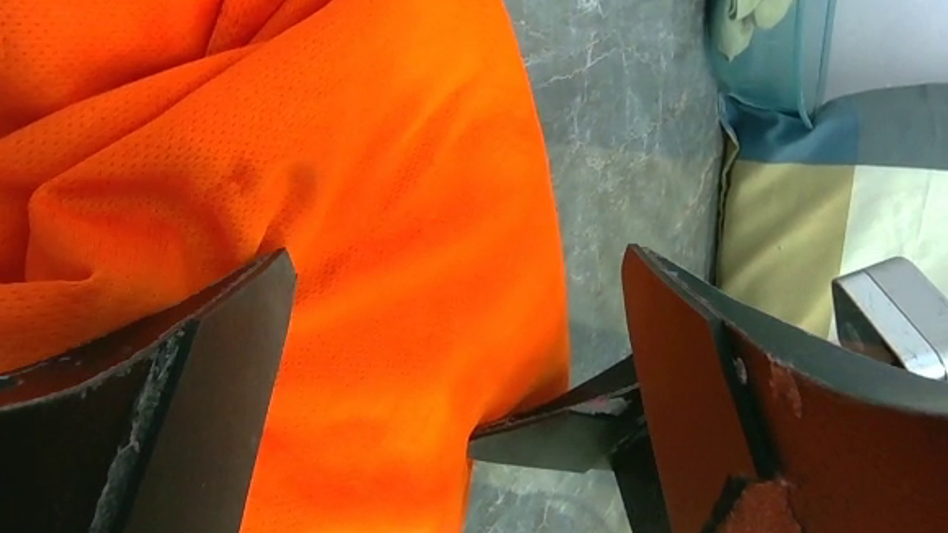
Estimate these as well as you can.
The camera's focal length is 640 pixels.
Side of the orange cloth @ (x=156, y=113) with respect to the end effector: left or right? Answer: left
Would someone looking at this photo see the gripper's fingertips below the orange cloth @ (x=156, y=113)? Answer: yes
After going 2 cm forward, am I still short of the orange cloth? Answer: no
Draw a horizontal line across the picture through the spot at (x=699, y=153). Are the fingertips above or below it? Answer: below
